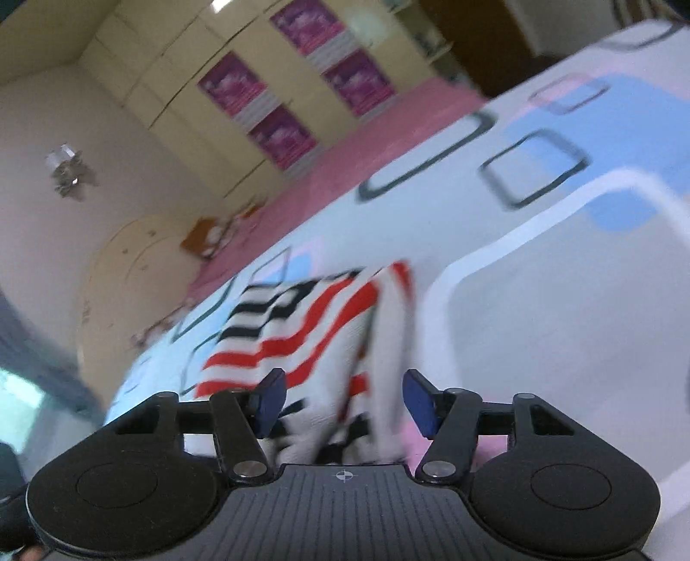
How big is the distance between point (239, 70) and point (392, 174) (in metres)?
2.250

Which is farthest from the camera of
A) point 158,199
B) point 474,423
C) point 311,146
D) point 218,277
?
point 311,146

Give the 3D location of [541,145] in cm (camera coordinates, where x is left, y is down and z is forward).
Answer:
(-22.3, -17.6, 28.8)

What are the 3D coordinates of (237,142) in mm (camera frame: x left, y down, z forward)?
(875, -1265, 2278)

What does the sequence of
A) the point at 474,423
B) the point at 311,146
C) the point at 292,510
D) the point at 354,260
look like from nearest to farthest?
the point at 292,510 → the point at 474,423 → the point at 354,260 → the point at 311,146

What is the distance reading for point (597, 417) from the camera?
129 millimetres

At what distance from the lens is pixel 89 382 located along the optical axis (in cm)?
104.1

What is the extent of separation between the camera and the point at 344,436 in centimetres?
21.2

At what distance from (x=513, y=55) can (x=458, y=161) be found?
9.912 ft

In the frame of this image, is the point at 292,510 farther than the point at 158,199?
No

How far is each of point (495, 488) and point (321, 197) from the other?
1400 mm

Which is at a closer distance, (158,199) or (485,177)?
(485,177)

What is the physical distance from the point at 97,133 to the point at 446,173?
2.534 m

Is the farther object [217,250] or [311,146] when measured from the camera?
[311,146]

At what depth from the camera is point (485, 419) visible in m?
0.082

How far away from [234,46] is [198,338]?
7.621ft

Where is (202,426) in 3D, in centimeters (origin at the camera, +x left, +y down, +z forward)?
(4.2, 3.8, 8.4)

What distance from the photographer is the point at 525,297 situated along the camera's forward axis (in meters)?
0.211

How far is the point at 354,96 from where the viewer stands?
208.4 cm

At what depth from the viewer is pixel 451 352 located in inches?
8.97

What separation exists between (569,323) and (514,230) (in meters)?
0.109

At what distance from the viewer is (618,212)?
18.3 centimetres

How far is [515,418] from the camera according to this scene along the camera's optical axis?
0.240 feet
